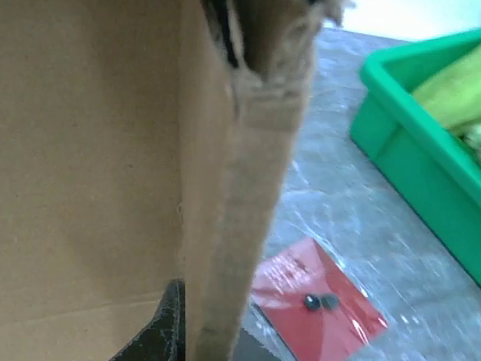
<question>Is the red packet leftward or rightward of the gripper?</question>
<answer>Right</answer>
<question>In the direction the gripper is pointing, how far off is the red packet?</question>
<answer>0.041 m</answer>
<question>my fingertips and the cardboard @ (x=24, y=146): how far apart?</question>
<answer>0.080 m</answer>
